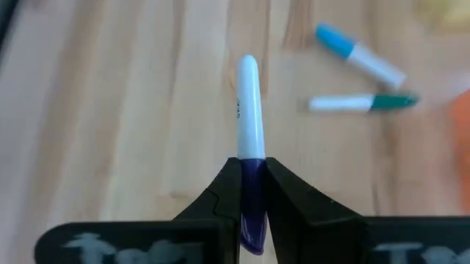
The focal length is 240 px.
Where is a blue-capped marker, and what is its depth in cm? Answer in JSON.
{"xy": [359, 56], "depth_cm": 21.5}
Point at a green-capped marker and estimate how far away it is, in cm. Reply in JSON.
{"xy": [365, 103], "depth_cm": 20.0}
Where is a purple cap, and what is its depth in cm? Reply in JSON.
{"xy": [252, 191], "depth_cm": 9.4}
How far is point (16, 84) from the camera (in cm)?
23.7
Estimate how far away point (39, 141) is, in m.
0.219
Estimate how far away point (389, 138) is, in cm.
20.0
